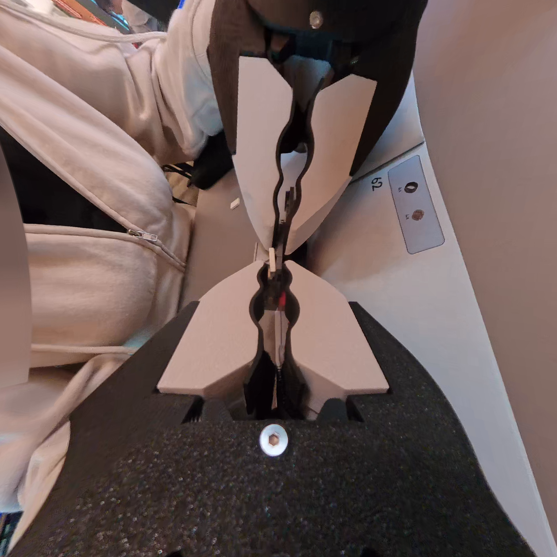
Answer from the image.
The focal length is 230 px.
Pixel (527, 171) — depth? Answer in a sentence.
The depth of pixel (527, 171) is 4 in.
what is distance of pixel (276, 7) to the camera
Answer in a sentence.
From the lens, pixel (276, 7) is about 4 in away.
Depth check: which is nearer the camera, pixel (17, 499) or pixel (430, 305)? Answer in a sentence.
For pixel (17, 499) versus pixel (430, 305), closer to the camera is pixel (430, 305).
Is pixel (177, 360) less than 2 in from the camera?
No.
